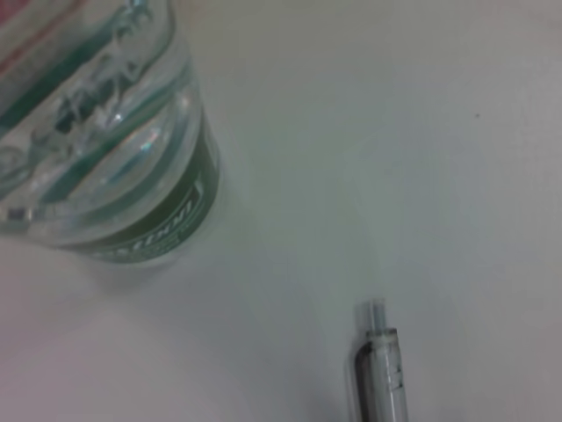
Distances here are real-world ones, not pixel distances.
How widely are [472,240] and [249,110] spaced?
9.7 cm

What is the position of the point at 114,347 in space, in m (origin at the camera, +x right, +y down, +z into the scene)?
(-0.057, 0.048, 0.191)

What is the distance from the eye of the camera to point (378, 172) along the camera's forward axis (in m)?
0.203

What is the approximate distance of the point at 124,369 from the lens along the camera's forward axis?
190 millimetres

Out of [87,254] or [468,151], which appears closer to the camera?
[87,254]

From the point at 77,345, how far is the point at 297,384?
0.259 feet

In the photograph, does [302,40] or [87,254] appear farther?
[302,40]

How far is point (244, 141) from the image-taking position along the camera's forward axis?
20.4 cm

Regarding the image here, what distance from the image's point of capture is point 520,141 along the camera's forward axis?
206 millimetres

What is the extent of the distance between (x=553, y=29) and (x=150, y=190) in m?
0.185

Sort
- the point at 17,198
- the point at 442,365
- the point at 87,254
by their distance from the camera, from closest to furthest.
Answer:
the point at 17,198 < the point at 87,254 < the point at 442,365

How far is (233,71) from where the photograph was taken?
0.685ft

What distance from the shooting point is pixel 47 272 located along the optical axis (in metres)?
0.195

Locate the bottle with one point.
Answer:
[106, 149]

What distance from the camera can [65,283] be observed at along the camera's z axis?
19.4 centimetres

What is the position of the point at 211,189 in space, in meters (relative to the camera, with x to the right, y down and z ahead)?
(-0.019, -0.007, 0.158)

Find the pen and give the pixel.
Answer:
[382,373]

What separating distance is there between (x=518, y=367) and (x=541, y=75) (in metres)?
0.112

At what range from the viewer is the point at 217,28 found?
212mm
